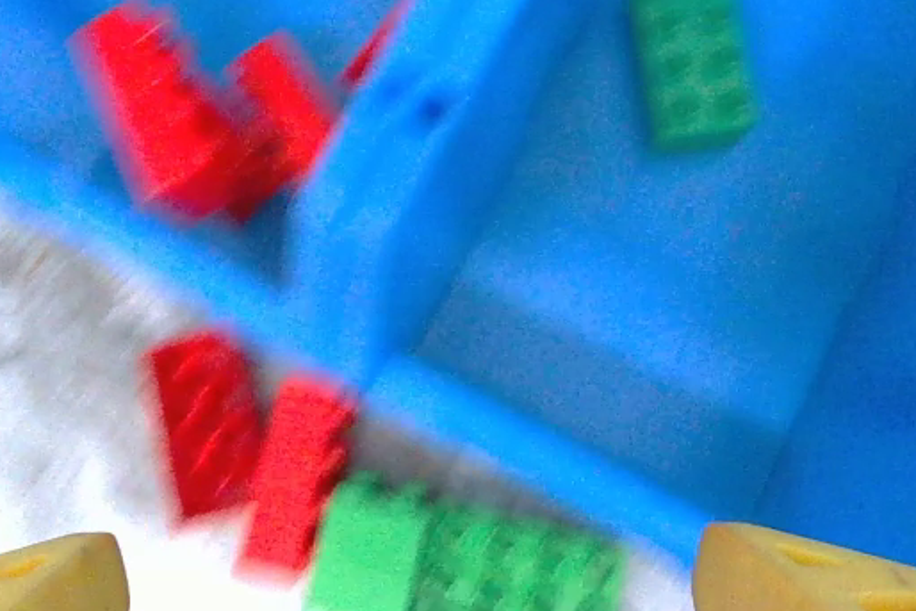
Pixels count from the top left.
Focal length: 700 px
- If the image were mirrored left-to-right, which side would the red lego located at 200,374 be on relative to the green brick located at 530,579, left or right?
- Right.
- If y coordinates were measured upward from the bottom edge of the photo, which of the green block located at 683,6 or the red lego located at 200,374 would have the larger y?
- The green block.
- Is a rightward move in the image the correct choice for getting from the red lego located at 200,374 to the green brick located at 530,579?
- Yes.
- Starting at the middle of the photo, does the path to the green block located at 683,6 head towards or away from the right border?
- Towards.
